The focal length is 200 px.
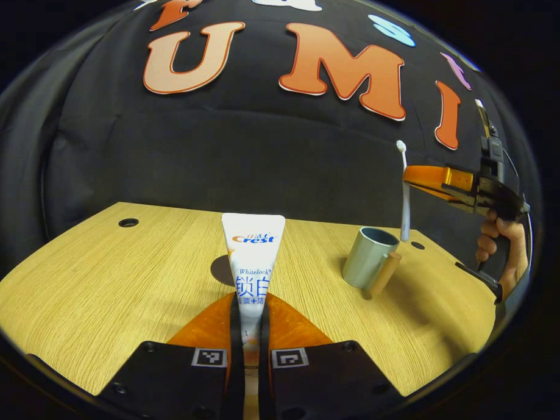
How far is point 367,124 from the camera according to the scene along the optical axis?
20.65 inches

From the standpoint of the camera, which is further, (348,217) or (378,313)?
(348,217)

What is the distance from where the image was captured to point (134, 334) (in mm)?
135

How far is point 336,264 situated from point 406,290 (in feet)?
0.618

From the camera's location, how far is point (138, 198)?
530mm

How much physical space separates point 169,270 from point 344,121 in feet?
2.040

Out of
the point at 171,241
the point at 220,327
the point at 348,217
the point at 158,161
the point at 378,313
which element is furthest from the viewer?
the point at 348,217

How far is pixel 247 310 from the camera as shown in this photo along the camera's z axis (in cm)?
10.1

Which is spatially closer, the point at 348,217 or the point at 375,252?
the point at 375,252

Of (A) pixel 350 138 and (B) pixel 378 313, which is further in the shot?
(A) pixel 350 138

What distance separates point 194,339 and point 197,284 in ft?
0.737

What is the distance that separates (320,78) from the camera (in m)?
0.436

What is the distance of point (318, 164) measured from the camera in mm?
575

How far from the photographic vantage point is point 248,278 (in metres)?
0.106

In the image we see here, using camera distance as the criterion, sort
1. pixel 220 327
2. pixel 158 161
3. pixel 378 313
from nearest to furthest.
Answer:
pixel 220 327 → pixel 378 313 → pixel 158 161

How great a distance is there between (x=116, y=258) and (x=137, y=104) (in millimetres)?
510

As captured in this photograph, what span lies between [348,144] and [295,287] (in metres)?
0.488

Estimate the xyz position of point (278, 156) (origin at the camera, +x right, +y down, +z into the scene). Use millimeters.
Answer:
(0, -176, 547)

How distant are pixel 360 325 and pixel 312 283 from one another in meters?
0.126

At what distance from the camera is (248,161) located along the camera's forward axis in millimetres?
542

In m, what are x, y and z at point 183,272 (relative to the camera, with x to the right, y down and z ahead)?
(-0.160, 0.121, 0.284)

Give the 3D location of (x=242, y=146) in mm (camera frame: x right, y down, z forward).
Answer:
(-100, -205, 518)

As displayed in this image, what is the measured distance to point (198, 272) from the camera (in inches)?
11.61
